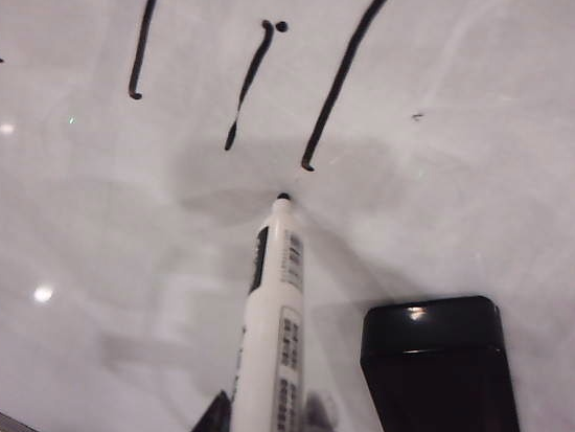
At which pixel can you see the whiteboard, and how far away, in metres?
[511,130], 0.140 metres

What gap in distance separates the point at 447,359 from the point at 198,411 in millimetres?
144

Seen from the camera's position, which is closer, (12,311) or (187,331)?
(187,331)

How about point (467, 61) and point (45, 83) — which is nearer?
point (467, 61)

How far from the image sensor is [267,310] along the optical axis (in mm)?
112

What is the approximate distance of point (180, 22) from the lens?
151mm

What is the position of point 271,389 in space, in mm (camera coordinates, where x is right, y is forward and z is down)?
(-3, 93, 34)

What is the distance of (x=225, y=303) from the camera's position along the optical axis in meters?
0.205

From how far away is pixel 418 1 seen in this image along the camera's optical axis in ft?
0.428

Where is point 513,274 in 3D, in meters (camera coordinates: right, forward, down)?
(0.078, 0.162, 0.020)

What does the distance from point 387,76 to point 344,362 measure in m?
0.122

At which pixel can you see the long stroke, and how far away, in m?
[344,72], 0.145 m

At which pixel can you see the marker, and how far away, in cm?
[272, 339], 10.4 cm

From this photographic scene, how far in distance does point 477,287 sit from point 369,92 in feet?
0.262

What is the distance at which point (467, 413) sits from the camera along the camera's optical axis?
166mm

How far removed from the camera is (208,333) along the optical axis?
8.54 inches

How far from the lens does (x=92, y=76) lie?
0.169m

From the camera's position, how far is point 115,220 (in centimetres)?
19.8

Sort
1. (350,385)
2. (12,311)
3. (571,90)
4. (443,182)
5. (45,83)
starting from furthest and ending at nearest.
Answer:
(12,311)
(350,385)
(45,83)
(443,182)
(571,90)

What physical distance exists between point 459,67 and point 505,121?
0.021 m
